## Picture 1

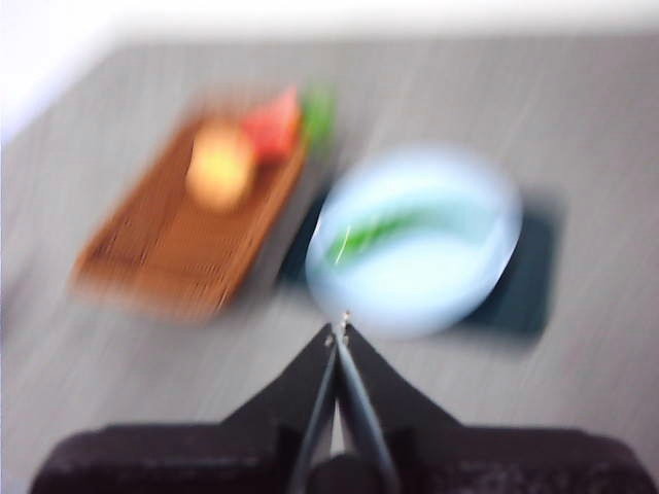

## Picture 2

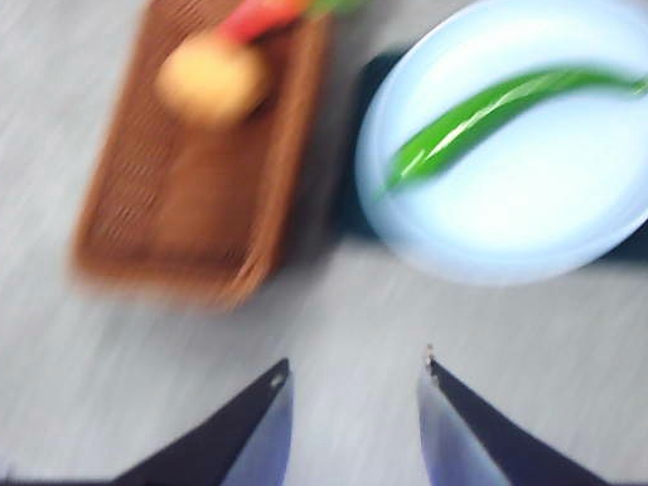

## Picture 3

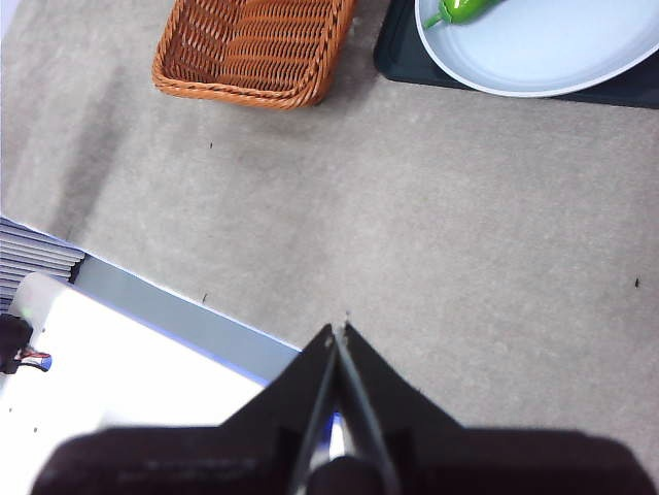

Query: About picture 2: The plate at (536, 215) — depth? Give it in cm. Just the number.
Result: 33.7
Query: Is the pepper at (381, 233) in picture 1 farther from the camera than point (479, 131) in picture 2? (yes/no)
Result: Yes.
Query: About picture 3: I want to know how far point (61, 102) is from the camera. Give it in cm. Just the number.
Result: 60.4
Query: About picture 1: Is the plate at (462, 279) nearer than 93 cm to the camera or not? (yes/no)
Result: Yes.
